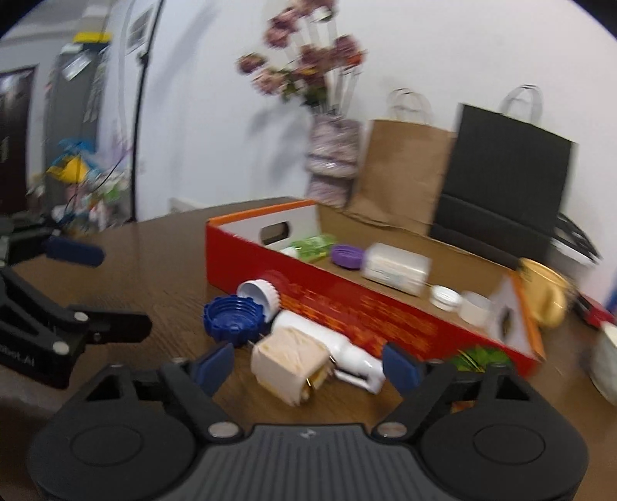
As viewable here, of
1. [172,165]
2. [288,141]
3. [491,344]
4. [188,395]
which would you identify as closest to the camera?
[188,395]

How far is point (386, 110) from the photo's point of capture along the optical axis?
608 millimetres

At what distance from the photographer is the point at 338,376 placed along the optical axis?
215mm

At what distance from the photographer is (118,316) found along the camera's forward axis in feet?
0.42

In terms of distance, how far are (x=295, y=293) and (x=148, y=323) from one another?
129 millimetres

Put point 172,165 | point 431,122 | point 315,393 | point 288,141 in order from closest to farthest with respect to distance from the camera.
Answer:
point 315,393 < point 431,122 < point 288,141 < point 172,165

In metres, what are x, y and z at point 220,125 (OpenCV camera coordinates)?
(-0.341, -0.586, 0.948)

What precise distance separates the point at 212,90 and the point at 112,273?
38.79 inches

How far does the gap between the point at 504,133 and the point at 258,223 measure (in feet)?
1.57

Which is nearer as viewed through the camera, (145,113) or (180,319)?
(180,319)

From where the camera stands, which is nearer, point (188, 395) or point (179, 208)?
point (188, 395)

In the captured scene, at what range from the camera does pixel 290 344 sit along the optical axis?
0.20m

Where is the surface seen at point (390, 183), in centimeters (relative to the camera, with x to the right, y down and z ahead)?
(18.1, -21.3, 60.2)

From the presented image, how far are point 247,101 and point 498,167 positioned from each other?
818 millimetres

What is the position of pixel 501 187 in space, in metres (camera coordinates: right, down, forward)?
(0.358, -0.172, 0.430)

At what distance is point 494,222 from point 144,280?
0.58 meters

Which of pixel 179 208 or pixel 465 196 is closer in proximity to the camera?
pixel 465 196

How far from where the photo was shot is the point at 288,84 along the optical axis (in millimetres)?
576

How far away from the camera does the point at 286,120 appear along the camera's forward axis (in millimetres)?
786

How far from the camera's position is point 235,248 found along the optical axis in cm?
26.9

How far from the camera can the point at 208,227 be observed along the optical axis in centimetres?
28.1

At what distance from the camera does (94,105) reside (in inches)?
66.50

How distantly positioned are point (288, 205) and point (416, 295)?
0.707 feet
